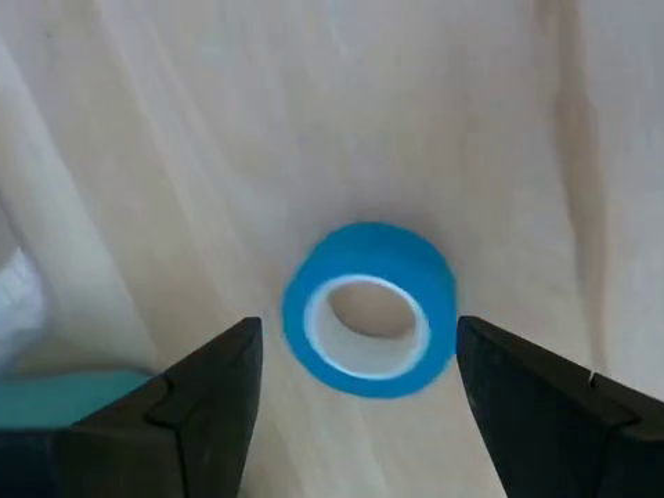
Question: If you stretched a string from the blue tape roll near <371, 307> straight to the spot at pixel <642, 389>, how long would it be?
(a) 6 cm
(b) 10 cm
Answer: (b) 10 cm

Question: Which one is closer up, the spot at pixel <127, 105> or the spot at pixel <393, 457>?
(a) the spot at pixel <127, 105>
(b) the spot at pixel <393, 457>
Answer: (a) the spot at pixel <127, 105>

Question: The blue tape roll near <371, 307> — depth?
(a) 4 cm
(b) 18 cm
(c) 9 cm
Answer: (b) 18 cm

